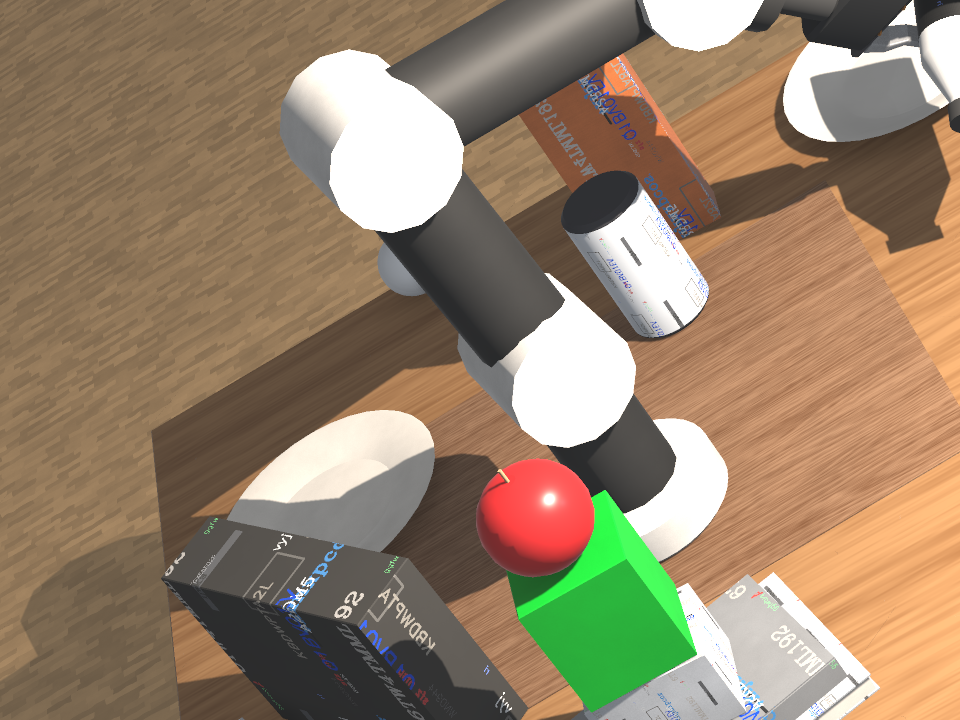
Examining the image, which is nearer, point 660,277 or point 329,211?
point 660,277

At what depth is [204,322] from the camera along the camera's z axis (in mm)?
4091

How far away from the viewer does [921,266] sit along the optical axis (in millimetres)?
2195

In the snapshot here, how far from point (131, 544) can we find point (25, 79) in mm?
1407

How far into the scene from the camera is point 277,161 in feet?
14.13

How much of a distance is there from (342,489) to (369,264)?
1611 mm

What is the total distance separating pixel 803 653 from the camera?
1917 mm

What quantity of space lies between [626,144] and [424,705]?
0.53m

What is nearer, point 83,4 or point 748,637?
point 748,637

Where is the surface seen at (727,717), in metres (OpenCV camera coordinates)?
(0.156, 0.226, 1.906)

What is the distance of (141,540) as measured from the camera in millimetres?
3785

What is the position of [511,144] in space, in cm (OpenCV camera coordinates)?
(4.2, -28.5, 399.7)

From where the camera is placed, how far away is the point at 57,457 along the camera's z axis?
4.04m

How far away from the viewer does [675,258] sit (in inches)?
89.32

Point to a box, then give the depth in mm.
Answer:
(335,629), 1993 mm

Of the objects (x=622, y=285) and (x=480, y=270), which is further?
(x=622, y=285)

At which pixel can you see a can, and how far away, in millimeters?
[635, 254], 2247 millimeters

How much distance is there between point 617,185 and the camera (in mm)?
2251

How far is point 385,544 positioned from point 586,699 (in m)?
0.42
